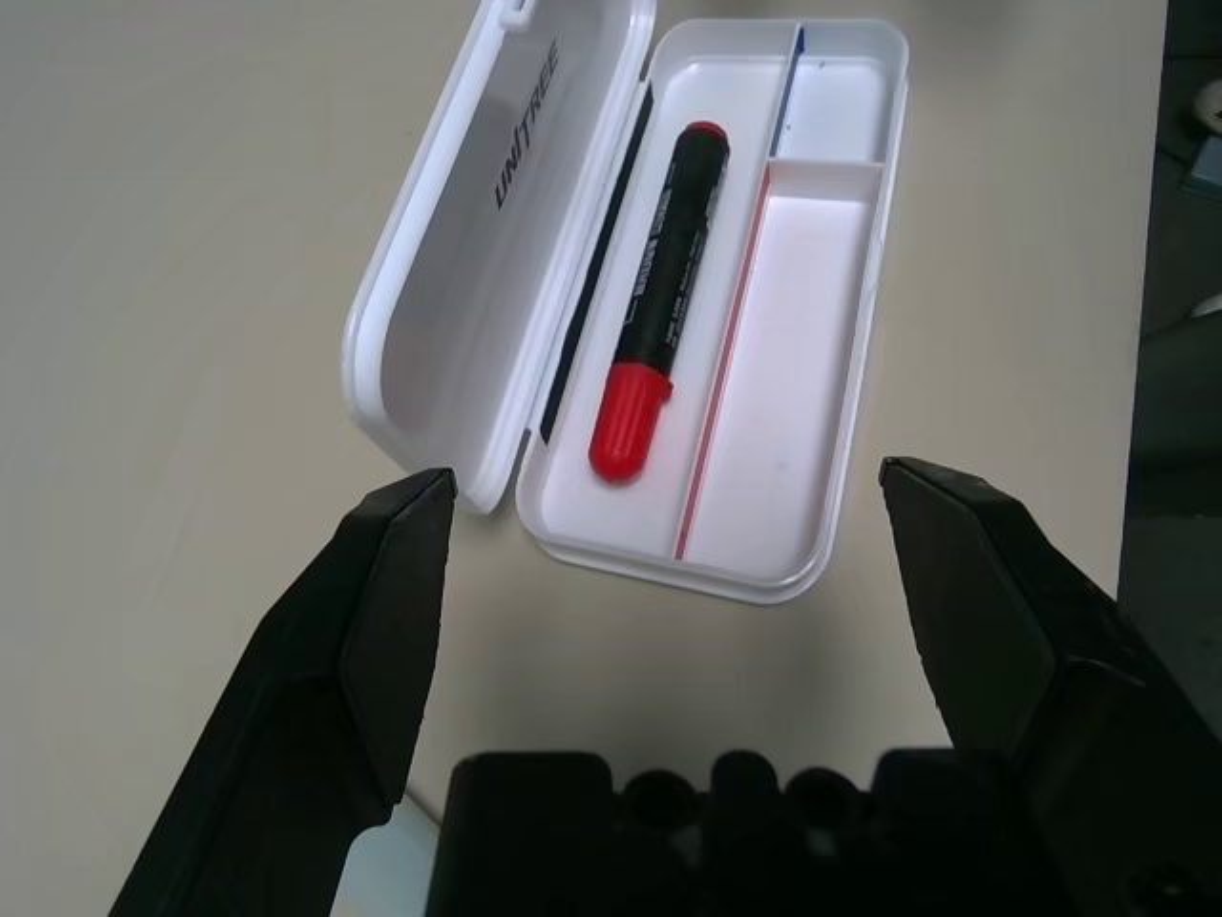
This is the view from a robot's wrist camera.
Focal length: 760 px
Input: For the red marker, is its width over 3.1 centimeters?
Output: nope
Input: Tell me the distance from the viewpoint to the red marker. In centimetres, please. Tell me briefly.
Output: The red marker sits 21.6 centimeters from the camera.
